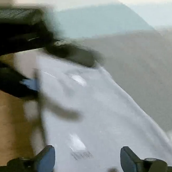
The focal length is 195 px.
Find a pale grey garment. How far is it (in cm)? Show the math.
Location: (95, 124)
Opposite edges: (47, 138), (148, 116)
Span in the image = sqrt((148 - 47)^2 + (138 - 116)^2) = 103 px
Real span ≈ 13.0 cm
Depth = focal length * real span / span in the image = 195 * 13.0 / 103 = 24.6 cm
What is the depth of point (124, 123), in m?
0.238
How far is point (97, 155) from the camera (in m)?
0.208
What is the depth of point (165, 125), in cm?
24.1
